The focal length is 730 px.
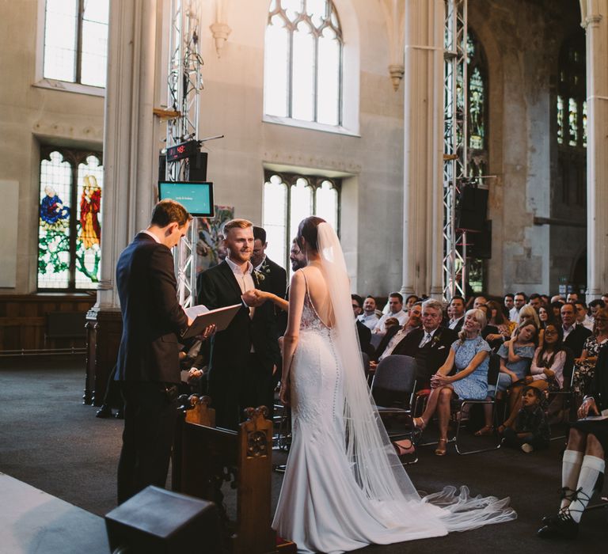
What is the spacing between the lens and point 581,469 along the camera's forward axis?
423 centimetres

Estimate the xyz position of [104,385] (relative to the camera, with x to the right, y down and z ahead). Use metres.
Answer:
(-2.28, 1.24, 8.39)

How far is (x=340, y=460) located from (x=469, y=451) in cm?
289

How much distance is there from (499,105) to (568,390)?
47.3ft

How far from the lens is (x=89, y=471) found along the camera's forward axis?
215 inches

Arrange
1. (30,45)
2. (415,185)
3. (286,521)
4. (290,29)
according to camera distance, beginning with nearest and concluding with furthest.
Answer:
(286,521) < (415,185) < (30,45) < (290,29)

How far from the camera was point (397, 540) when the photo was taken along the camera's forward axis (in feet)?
13.0

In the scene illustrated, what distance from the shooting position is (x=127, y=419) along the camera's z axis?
3.71m

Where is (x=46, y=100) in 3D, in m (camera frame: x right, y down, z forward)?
(-5.00, -3.44, 14.21)

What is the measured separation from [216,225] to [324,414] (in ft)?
38.4

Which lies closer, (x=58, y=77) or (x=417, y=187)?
(x=417, y=187)

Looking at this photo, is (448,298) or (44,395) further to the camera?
(448,298)

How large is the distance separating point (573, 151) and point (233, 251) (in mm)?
18918

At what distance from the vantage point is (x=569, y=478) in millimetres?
4273

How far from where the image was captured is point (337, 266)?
13.8ft

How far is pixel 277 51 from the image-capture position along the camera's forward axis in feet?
55.7

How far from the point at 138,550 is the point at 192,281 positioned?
382 inches

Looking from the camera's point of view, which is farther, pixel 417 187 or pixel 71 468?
pixel 417 187

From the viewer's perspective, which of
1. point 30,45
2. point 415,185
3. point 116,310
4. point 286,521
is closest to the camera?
point 286,521

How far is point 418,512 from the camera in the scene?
168 inches

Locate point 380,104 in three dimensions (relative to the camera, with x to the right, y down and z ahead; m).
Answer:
(1.85, -4.17, 17.73)

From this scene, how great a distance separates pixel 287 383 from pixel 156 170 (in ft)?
22.5

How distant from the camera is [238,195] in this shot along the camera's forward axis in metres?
15.7
